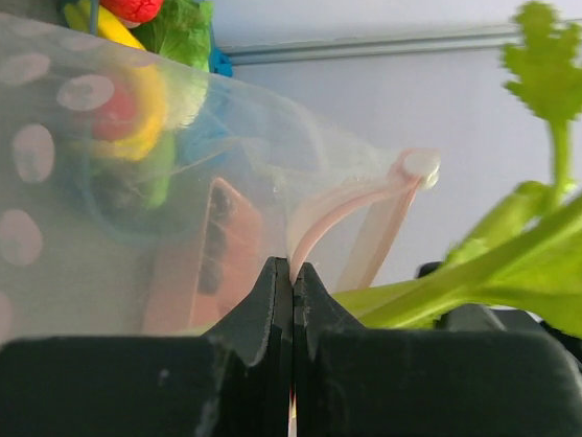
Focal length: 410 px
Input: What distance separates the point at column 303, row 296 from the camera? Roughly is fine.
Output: Around 103 mm.
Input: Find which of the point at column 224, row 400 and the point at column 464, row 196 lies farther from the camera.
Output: The point at column 464, row 196.
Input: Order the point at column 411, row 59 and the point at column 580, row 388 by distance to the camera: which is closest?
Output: The point at column 580, row 388.
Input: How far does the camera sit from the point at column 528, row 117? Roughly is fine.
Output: Around 695 mm.
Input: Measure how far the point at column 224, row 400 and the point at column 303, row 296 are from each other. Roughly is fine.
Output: Around 69 mm.
